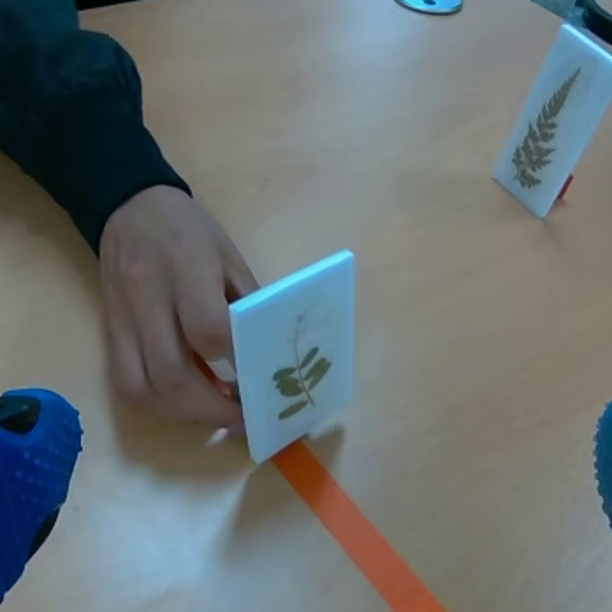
1. How long is the fern card at (556, 120) from one end to the other?
4.2 in
